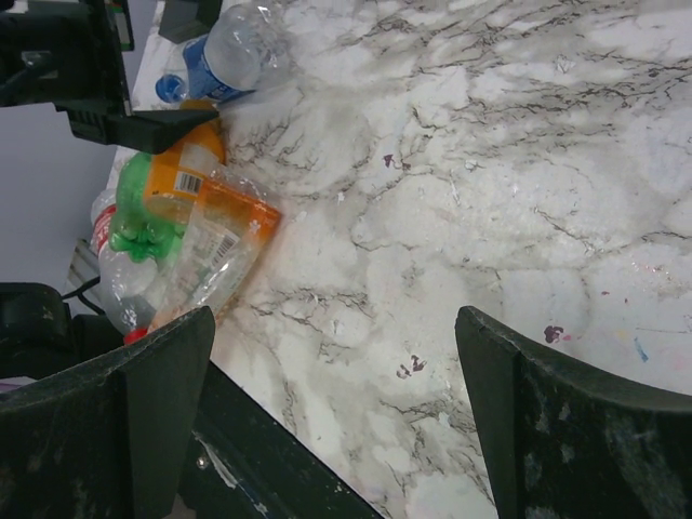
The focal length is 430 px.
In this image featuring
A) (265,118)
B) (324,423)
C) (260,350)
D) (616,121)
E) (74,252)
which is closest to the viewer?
(616,121)

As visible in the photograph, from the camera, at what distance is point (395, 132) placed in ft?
0.947

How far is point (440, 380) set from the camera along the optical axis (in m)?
0.241

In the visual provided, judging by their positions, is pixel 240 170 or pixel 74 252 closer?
pixel 240 170

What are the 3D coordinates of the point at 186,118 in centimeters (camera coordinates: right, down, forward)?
(-14.1, -12.5, 36.4)

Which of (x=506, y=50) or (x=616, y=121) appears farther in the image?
(x=506, y=50)

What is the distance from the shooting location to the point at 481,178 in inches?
9.56

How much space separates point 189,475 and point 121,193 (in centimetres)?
28.1

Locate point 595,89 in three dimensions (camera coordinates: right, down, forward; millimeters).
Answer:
(123, -87, 210)

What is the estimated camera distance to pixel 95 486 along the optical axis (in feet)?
0.266

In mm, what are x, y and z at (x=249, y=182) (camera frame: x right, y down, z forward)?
(-81, -65, 342)

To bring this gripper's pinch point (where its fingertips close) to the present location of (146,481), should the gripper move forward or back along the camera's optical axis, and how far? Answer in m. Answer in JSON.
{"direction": "back", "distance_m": 0.048}

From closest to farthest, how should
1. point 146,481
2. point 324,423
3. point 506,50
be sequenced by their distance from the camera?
point 146,481 → point 506,50 → point 324,423

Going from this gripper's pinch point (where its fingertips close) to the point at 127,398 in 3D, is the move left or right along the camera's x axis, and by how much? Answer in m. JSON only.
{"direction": "left", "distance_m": 0.043}

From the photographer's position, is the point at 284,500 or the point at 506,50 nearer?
the point at 506,50

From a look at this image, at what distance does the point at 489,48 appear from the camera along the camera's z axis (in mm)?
252

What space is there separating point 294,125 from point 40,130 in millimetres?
459

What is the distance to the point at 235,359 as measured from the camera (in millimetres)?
367

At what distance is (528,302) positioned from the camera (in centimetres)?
21.6

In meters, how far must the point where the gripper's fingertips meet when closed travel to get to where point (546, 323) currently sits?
0.120

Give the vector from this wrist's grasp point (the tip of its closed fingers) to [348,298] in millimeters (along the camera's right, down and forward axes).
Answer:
(5, 6, 145)

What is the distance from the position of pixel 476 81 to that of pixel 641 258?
0.138 metres

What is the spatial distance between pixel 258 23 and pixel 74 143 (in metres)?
0.428

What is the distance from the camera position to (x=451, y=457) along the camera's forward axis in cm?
23.0

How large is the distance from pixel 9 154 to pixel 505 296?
675mm

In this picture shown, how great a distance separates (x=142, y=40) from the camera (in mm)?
637

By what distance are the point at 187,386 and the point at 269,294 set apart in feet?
0.732
